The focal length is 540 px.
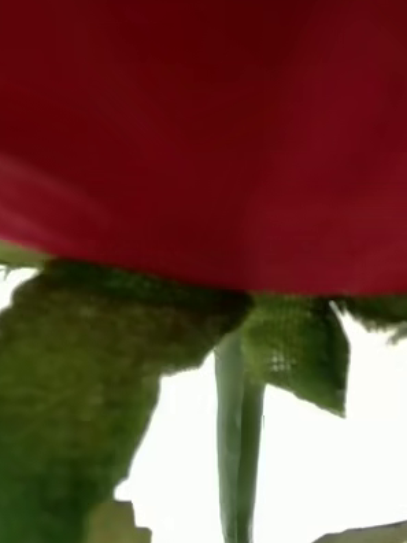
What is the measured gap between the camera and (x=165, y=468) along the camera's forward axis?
0.175 m

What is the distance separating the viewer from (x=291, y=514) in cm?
18.2

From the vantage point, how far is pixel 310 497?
18.1cm

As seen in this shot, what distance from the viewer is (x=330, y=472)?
7.05 inches

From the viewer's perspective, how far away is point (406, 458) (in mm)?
180
